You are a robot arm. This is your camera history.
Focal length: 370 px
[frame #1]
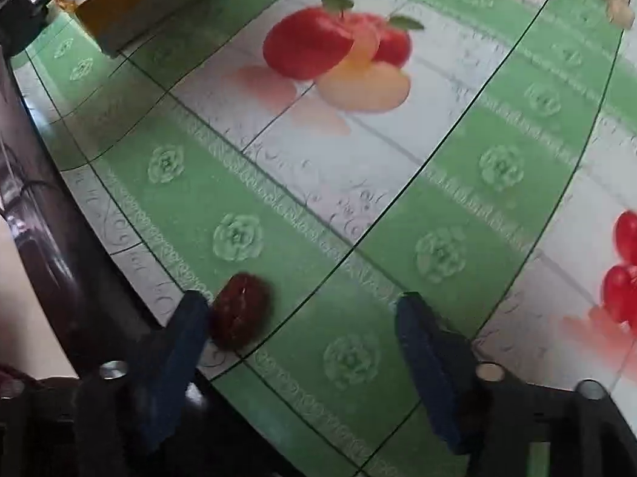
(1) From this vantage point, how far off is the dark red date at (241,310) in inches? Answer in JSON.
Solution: {"answer_in": 5.1}
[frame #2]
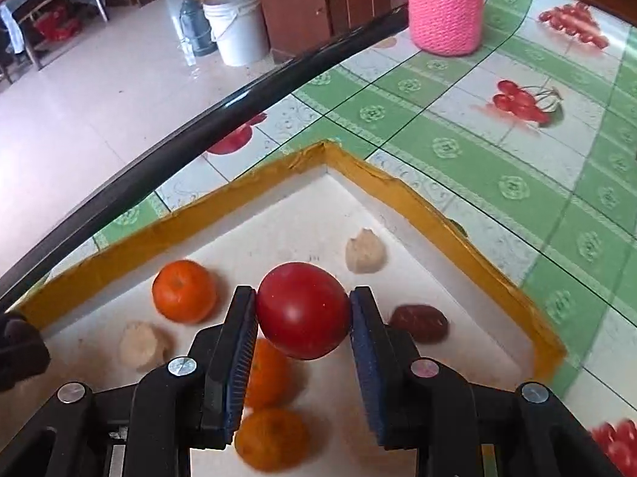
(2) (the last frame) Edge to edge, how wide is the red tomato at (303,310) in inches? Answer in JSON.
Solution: {"answer_in": 1.3}
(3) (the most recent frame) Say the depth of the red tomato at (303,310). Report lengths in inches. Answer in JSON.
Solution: {"answer_in": 4.1}
